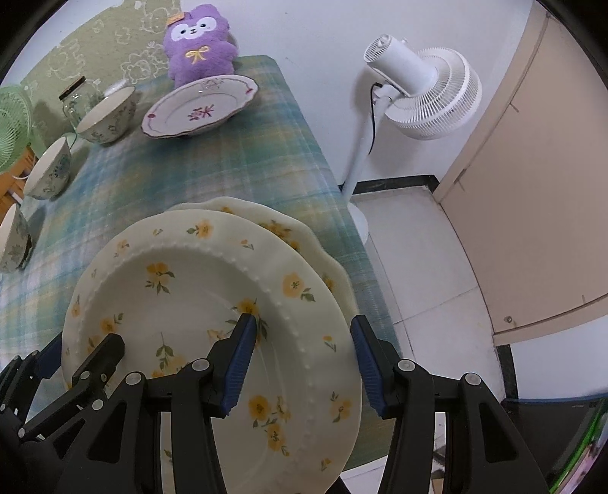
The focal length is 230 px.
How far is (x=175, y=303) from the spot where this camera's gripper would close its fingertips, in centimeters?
8.2

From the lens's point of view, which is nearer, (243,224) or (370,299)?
(243,224)

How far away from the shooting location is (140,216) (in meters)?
0.211

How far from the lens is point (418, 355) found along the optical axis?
844mm

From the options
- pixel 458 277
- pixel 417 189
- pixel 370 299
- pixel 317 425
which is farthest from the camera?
pixel 417 189

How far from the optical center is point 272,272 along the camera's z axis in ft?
0.381

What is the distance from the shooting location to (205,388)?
0.067 metres

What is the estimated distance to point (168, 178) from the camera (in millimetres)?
232

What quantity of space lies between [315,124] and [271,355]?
0.746 m

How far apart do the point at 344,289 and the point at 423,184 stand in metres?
1.287

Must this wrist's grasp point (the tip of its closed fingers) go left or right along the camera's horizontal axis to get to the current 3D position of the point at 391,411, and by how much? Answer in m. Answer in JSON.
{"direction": "right", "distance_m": 0.029}

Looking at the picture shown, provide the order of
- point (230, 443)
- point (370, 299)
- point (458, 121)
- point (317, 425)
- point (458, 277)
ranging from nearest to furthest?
point (317, 425), point (230, 443), point (370, 299), point (458, 121), point (458, 277)

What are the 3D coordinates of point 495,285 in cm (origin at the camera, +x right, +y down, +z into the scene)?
(92.8, 11.9, 83.4)

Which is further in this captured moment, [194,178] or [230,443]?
[194,178]

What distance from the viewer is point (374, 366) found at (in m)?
0.077

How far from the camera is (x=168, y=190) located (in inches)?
8.85

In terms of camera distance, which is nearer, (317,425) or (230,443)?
(317,425)

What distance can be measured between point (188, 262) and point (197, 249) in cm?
1.1

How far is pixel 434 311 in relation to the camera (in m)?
0.912

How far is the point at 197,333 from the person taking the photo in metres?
0.129

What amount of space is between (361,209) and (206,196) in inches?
38.18

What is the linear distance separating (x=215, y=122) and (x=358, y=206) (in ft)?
3.133

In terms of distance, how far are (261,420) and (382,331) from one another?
0.114 m

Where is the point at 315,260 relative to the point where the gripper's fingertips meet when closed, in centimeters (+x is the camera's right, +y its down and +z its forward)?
(0.8, -3.6, 3.1)

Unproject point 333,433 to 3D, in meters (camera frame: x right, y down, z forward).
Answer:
(0.015, 0.081, 0.087)

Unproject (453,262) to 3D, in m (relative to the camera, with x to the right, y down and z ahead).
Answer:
(0.760, 0.012, 1.000)

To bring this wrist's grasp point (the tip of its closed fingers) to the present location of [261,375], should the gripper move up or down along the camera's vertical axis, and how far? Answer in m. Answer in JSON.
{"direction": "down", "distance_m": 0.027}
